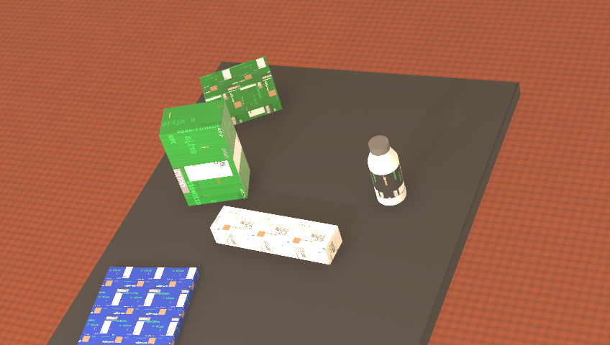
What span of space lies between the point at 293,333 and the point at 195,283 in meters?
0.19

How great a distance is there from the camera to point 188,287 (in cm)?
176.8

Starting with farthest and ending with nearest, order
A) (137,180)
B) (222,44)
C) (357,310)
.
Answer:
(222,44) > (137,180) > (357,310)

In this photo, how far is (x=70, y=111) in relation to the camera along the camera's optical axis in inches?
129.80

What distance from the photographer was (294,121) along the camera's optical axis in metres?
2.00

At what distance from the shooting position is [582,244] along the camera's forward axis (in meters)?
2.54

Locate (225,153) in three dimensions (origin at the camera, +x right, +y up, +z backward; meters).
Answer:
(-0.121, 0.029, -1.830)

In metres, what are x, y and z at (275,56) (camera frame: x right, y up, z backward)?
(-0.081, 0.315, -3.261)

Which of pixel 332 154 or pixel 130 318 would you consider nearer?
pixel 130 318

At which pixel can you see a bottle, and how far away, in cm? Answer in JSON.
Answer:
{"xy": [385, 172], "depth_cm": 176.4}

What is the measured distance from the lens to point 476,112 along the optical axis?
1916mm

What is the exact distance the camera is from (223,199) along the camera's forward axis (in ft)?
6.23

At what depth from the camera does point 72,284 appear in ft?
9.21

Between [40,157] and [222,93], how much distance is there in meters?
1.33

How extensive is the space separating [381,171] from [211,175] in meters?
0.28

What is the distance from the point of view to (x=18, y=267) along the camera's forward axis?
9.499 ft

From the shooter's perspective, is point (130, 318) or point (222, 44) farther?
point (222, 44)

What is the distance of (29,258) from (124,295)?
46.85 inches
